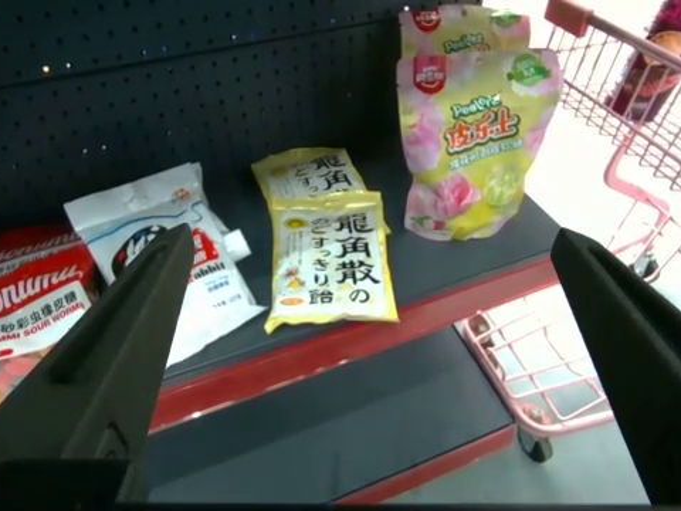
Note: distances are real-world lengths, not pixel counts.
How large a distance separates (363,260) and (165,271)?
390mm

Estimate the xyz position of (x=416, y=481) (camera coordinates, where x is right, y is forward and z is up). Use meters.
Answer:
(0.128, 0.777, -0.383)

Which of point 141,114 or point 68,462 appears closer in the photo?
point 68,462

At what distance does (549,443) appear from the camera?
825 millimetres

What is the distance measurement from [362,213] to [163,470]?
530mm

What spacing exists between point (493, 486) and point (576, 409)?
0.210 metres

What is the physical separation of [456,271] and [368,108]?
272mm

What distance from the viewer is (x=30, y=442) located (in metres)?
0.067

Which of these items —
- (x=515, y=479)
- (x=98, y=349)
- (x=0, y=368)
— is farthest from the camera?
(x=515, y=479)

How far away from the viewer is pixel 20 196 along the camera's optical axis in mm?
546

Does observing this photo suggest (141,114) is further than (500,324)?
No

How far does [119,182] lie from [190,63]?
175 mm

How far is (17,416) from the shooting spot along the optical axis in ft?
0.235

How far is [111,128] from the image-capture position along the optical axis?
0.536 meters

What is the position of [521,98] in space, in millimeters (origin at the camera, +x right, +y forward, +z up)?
(182, 471, 158)

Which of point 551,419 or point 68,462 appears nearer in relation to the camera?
point 68,462

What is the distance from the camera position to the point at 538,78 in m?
0.469

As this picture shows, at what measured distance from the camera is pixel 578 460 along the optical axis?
2.850 ft

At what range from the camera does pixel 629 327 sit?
0.308 feet

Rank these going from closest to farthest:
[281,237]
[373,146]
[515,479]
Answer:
1. [281,237]
2. [373,146]
3. [515,479]

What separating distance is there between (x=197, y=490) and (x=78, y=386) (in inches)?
29.30

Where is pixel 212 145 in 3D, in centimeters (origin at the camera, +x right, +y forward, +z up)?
(-16.5, 59.9, 14.0)

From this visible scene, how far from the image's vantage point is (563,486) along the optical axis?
838mm
